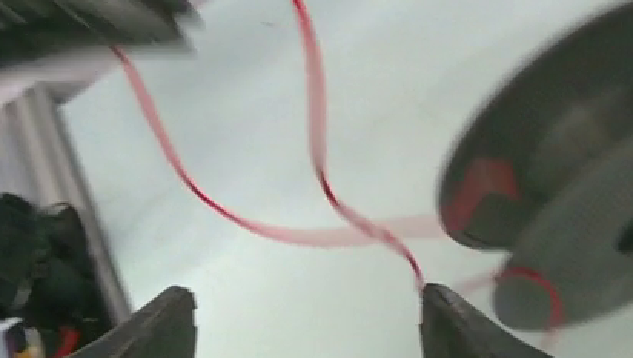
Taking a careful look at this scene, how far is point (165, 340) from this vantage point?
11.3cm

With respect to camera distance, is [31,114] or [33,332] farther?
[31,114]

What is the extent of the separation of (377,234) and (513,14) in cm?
23.1

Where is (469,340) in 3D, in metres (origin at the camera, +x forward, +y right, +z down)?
(0.105, 0.025, 0.026)

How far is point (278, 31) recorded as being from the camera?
0.68 meters

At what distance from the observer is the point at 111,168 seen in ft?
2.17

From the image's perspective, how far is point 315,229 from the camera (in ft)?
1.77

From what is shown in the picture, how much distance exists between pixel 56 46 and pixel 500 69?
0.43m

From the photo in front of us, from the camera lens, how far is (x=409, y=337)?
464 mm

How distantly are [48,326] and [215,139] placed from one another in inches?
8.83

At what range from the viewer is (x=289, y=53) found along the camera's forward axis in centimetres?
65.4

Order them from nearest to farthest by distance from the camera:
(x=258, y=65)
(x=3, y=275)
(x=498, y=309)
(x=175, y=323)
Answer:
(x=175, y=323), (x=498, y=309), (x=3, y=275), (x=258, y=65)

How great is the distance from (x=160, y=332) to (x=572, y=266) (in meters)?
0.27

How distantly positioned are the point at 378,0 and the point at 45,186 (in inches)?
15.16

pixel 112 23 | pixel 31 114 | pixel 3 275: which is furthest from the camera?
pixel 31 114

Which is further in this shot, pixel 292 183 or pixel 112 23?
pixel 292 183

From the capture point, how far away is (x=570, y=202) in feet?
0.93

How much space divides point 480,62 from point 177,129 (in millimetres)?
294

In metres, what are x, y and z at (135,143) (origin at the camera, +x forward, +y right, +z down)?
(0.668, -0.182, -0.035)

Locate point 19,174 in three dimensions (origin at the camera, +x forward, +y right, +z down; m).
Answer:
(0.703, -0.318, -0.004)

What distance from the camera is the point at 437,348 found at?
0.13 meters

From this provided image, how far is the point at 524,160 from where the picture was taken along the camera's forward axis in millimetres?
368

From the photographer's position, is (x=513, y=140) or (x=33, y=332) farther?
(x=33, y=332)
